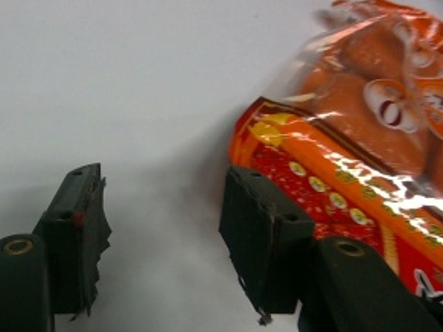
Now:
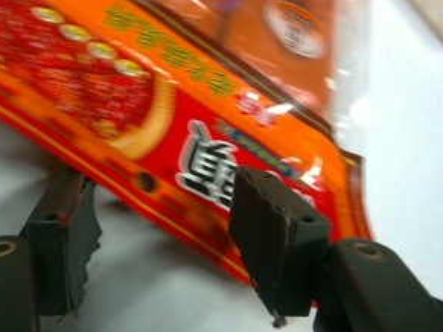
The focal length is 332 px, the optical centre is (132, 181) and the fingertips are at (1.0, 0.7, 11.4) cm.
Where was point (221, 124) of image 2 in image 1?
[436, 272]
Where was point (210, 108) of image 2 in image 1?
[426, 257]
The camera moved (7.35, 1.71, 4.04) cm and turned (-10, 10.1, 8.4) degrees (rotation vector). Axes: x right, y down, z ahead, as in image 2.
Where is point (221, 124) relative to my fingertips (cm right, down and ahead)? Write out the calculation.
In image 1: (436, 272)
Lens distortion: small
Corrected for the turn = (436, 272) rotated by (10, -10.1, -8.4) degrees = (343, 170)
Parallax in x = 343 − 221 = 122 px
Pixels from centre = 343 − 132 = 211 px
Depth = (focal length × move right − pixels from centre × move ahead) / parallax = (332 × 7.35 − 211 × 4.04) / 122 = (2440.2 − 852.44) / 122 = 1587.76 / 122 = 13.0 cm
Right of the camera = (x − centre x) × depth / focal length = (221 − 132) × 13.0 / 332 = 3.5 cm
Down from the camera = (y − centre y) × depth / focal length = (124 − 181) × 13.0 / 332 = -2.2 cm
From the fingertips = (right, down, depth) − fingertips = (3.5, -2.2, 13.0) − (1.0, 0.7, 11.4) = (2.5, -2.9, 1.6) cm
Between the fingers? no
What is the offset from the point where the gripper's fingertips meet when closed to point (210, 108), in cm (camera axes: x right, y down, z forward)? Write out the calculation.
In image 1: (426, 257)
Lens distortion: small
Corrected for the turn = (426, 257) rotated by (10, -10.1, -8.4) degrees = (335, 159)
Parallax in x = 335 − 210 = 125 px
Pixels from centre = 335 − 132 = 203 px
Depth = (focal length × move right − pixels from centre × move ahead) / parallax = (332 × 7.35 − 203 × 4.04) / 125 = (2440.2 − 820.12) / 125 = 1620.08 / 125 = 13.0 cm
Right of the camera = (x − centre x) × depth / focal length = (210 − 132) × 13.0 / 332 = 3.1 cm
Down from the camera = (y − centre y) × depth / focal length = (108 − 181) × 13.0 / 332 = -2.9 cm
From the fingertips = (right, down, depth) − fingertips = (3.1, -2.9, 13.0) − (1.0, 0.7, 11.4) = (2.1, -3.6, 1.6) cm
Between the fingers? no
